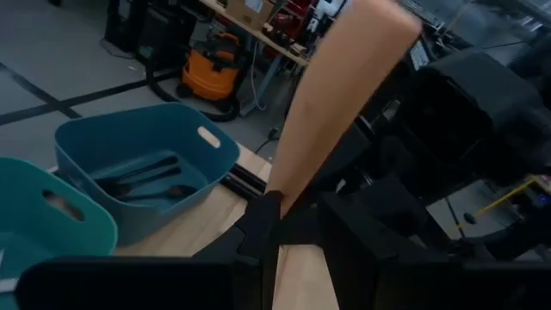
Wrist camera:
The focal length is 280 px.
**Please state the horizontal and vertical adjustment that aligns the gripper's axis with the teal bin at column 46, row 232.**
30.7 centimetres to the left and 15.6 centimetres down

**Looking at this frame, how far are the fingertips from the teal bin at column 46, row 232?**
39.9 centimetres

